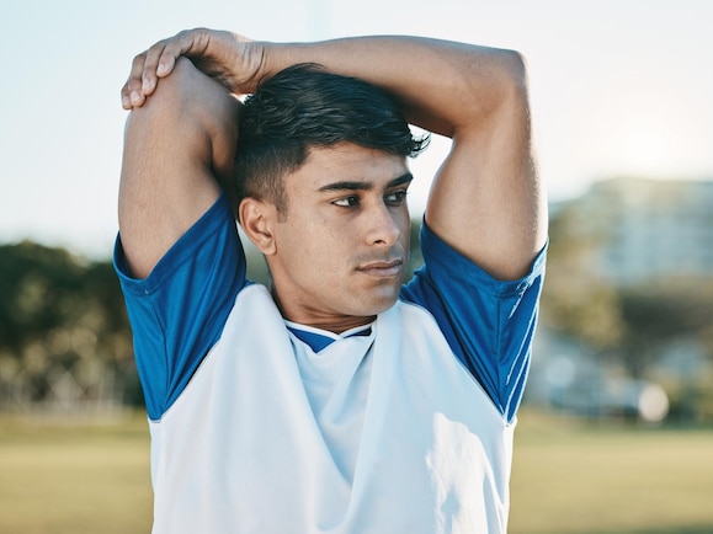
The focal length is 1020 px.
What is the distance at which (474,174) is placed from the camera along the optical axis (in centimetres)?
178

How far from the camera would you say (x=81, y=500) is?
365 inches

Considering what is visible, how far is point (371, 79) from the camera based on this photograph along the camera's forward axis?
178 cm

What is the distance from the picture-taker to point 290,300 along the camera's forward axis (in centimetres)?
188

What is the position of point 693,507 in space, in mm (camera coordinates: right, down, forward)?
(3132, 2235, 9482)

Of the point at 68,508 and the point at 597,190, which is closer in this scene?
the point at 68,508

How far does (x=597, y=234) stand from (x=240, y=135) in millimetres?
42801

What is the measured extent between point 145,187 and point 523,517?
24.3ft

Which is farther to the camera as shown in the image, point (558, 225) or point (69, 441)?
point (558, 225)

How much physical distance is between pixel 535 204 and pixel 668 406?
33023mm

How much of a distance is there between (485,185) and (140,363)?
68cm

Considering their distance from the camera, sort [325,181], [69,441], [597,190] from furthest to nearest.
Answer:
[597,190]
[69,441]
[325,181]

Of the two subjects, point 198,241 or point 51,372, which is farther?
point 51,372

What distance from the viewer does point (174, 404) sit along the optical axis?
1671mm

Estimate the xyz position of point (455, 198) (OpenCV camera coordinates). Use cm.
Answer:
(17, -12, 180)

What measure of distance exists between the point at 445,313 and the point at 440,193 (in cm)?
21

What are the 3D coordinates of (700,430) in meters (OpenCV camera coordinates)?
(8.12, 3.86, 24.16)

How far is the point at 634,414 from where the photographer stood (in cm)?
3213

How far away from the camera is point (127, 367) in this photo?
2654 cm

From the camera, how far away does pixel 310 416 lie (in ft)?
5.29

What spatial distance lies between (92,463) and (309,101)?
1183 cm

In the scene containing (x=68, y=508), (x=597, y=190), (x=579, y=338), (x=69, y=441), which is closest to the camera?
(x=68, y=508)

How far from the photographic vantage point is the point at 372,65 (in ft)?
5.84
